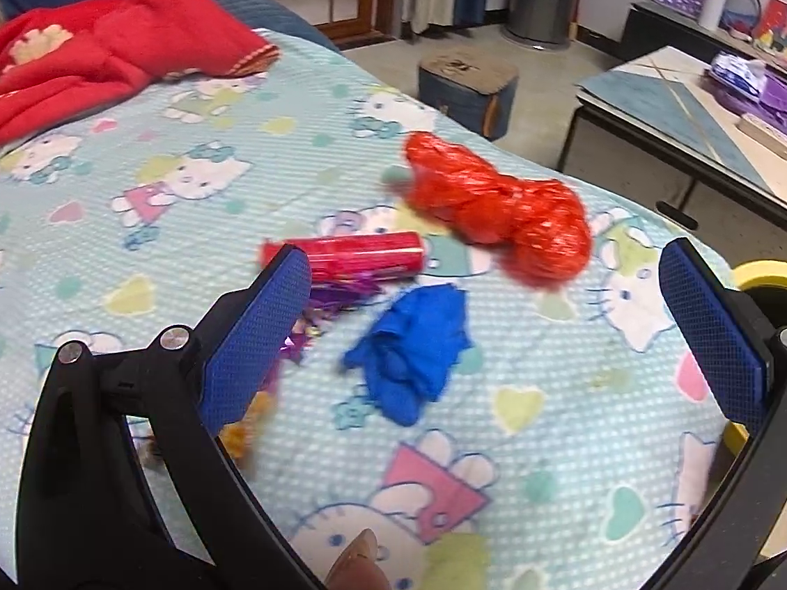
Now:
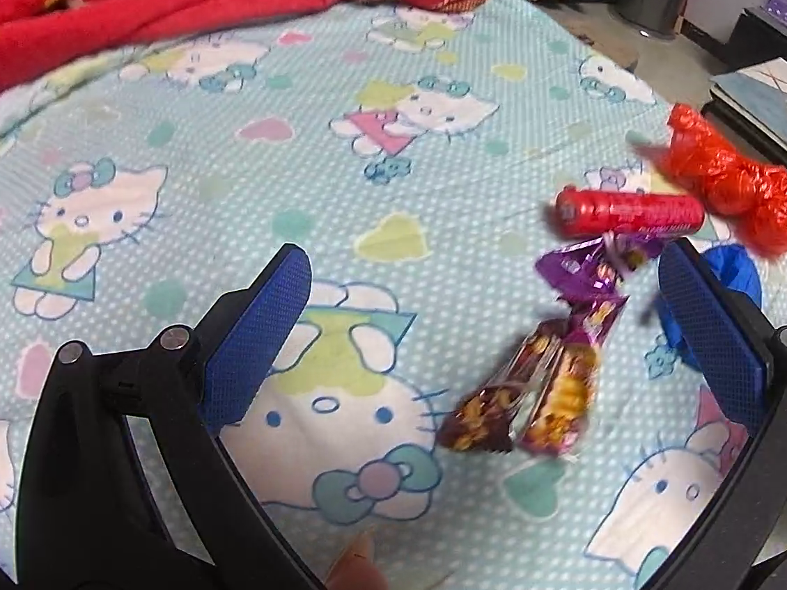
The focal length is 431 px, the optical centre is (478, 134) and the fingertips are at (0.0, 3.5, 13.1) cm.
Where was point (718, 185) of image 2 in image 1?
[466, 213]
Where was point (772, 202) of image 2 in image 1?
[529, 225]
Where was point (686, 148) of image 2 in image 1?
[425, 179]
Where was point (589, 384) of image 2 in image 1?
[262, 428]
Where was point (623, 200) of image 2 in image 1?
[315, 248]
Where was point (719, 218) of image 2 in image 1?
[479, 248]
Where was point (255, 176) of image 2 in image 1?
[53, 251]
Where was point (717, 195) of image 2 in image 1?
[466, 224]
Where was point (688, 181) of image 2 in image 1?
[444, 212]
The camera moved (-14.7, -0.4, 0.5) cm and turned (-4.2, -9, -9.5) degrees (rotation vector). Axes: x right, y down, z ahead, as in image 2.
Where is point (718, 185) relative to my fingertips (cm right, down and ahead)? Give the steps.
Match in image 1: (466, 213)
Lens distortion: too large to triangulate
Depth by eye ≈ 28.2 cm
Right of the camera ≈ 17.7 cm
Down from the camera ≈ 3.8 cm
From the fingertips = (right, down, depth) − fingertips = (17.7, 3.8, 28.2) − (0.0, 3.5, 13.1) = (17.7, 0.3, 15.1) cm
Would the fingertips close on that exact spot? no
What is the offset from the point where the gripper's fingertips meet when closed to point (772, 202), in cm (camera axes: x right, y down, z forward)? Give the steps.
Match in image 1: (529, 225)
Lens distortion: too large to triangulate
Depth by eye ≈ 25.6 cm
Right of the camera ≈ 21.3 cm
Down from the camera ≈ 5.0 cm
From the fingertips = (right, down, depth) − fingertips = (21.3, 5.0, 25.6) − (0.0, 3.5, 13.1) = (21.3, 1.5, 12.5) cm
Would the fingertips close on that exact spot? no
